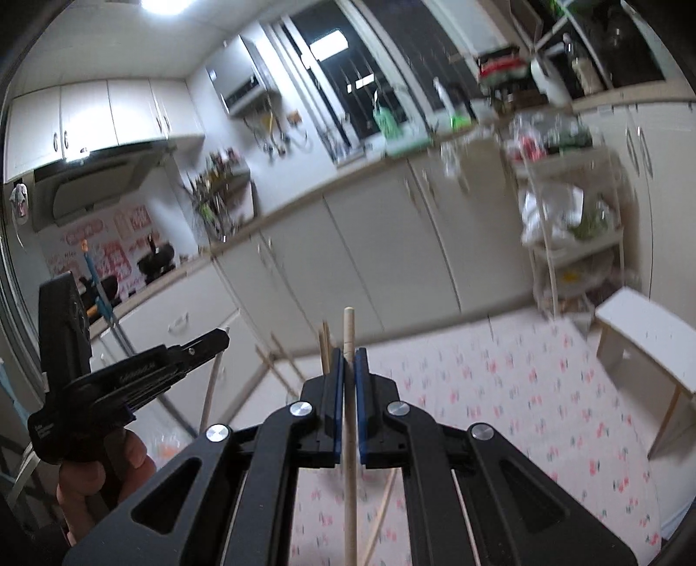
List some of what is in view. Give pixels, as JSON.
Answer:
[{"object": "white stool", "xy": [648, 340]}]

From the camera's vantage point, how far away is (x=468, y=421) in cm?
27.7

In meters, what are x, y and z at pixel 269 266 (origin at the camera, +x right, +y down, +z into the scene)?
(-0.398, -0.124, 1.279)

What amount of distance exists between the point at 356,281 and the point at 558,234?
2.768 ft

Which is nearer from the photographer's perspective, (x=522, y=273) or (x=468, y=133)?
(x=468, y=133)

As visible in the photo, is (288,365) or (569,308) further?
(288,365)

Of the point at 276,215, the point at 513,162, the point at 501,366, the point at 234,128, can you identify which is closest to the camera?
the point at 501,366

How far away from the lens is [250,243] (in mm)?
1247

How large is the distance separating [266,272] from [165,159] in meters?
1.20

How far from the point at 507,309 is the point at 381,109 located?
1278 millimetres

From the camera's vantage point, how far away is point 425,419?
7.3cm

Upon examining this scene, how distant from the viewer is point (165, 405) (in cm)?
69.2

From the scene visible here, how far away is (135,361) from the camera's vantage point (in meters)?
0.12

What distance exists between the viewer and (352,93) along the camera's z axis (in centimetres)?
135.2

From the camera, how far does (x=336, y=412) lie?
0.08 m

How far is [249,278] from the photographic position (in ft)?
4.43

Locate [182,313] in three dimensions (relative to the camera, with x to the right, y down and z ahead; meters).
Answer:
(-0.802, 0.105, 1.102)

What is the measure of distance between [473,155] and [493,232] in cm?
32.1
